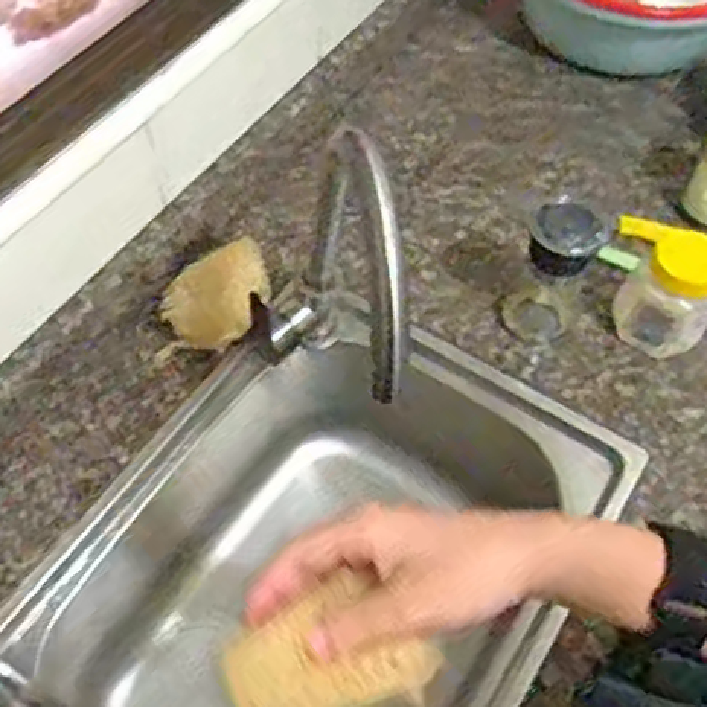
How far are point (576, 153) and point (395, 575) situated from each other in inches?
26.58

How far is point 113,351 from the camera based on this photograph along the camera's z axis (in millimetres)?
754

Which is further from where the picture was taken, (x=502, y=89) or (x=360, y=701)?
(x=502, y=89)

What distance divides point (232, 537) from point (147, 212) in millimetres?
356

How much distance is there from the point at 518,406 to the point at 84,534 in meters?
0.38

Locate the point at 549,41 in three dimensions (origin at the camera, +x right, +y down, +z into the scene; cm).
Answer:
(22.7, -36.5, 101.0)

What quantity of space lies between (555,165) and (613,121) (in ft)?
0.44

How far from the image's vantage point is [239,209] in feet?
2.76

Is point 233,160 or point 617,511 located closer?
point 617,511

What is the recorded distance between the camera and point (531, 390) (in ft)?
2.50

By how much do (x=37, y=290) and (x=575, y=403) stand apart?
0.54 meters

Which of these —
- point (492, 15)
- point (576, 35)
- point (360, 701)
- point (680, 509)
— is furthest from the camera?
point (492, 15)

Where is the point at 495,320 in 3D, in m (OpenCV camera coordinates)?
(0.130, -0.031, 0.797)

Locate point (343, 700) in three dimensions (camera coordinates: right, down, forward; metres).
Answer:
(-0.005, 0.146, 0.360)

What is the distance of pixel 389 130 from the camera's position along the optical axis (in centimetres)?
93.9

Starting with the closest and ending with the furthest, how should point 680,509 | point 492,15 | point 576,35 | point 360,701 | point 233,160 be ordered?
point 360,701, point 680,509, point 233,160, point 576,35, point 492,15

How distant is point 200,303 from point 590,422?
35.0 centimetres

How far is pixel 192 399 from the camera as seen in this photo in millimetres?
724

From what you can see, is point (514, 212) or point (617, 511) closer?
point (617, 511)

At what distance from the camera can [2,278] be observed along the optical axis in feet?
2.73

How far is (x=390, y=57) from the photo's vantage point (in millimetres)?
977

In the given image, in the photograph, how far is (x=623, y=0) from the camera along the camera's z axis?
90.5 cm

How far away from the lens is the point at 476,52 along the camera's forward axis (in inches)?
40.92
